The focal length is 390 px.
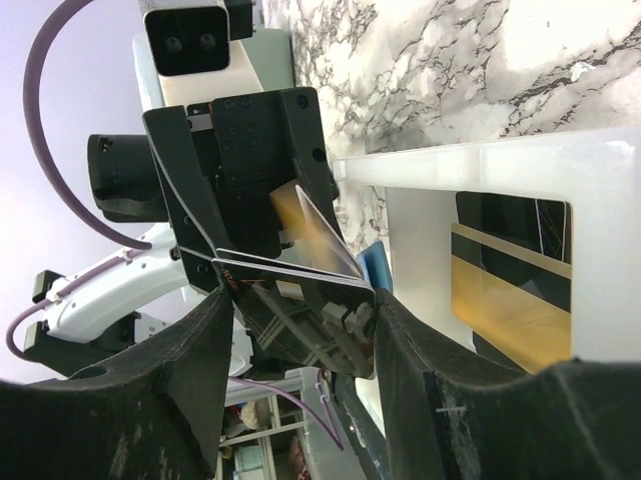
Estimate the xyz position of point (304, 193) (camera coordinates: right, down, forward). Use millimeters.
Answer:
(-10, -26, 207)

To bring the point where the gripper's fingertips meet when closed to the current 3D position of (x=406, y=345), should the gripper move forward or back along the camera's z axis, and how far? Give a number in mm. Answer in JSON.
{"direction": "back", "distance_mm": 56}

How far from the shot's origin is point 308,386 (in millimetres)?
832

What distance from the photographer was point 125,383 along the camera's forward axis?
0.06m

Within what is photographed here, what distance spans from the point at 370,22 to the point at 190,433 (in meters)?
0.31

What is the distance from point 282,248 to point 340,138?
231 mm

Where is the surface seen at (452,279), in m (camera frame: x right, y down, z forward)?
(0.068, 0.020, 0.209)

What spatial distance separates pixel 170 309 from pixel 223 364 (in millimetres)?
859

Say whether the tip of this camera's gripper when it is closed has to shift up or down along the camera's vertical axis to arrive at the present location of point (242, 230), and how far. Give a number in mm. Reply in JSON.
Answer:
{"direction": "up", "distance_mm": 26}

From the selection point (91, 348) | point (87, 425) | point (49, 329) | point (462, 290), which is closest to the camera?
point (87, 425)

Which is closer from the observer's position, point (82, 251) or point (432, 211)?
point (432, 211)

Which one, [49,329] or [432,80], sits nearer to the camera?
[432,80]

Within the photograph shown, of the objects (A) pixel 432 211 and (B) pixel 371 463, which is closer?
(A) pixel 432 211

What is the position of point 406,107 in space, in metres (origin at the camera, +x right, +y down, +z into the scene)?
(0.057, -0.093, 0.269)

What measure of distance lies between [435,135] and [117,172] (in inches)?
8.38

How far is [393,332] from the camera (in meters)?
0.11

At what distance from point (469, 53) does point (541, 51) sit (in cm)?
4.8

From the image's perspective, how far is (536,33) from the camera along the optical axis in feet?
0.51

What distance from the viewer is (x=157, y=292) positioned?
401mm

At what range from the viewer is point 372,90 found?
319 millimetres

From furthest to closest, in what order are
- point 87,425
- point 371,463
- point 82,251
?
point 82,251, point 371,463, point 87,425

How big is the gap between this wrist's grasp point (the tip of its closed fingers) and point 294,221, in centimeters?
6.6

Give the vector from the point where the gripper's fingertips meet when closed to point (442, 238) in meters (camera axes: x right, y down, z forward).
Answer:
(0.068, -0.022, 0.058)

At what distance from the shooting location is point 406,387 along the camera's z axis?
3.69 inches

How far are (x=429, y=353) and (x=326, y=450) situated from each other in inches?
27.72

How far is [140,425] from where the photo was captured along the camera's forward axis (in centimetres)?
6.8

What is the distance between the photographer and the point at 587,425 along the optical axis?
3.4cm
